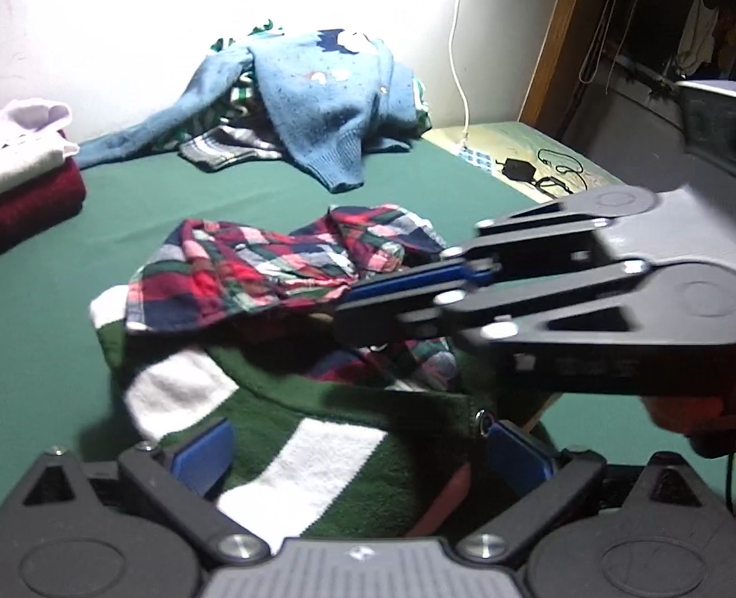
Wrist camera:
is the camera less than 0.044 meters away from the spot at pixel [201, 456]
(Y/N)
N
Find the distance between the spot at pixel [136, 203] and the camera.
0.35 meters
